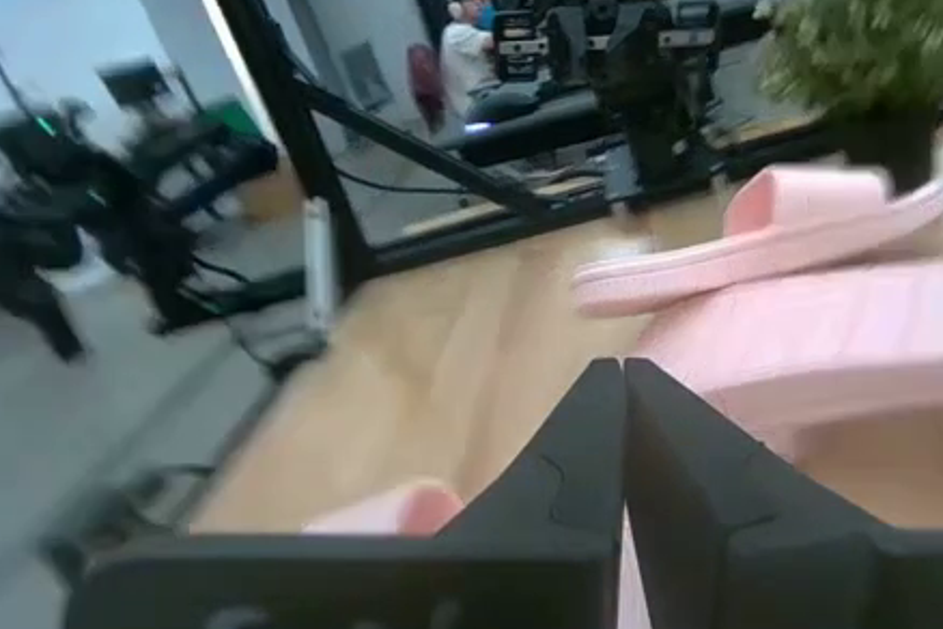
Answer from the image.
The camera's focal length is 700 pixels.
Please say distance from gripper finger tip until the strapped slide at (x=853, y=343). A rough figure will do.
23 cm

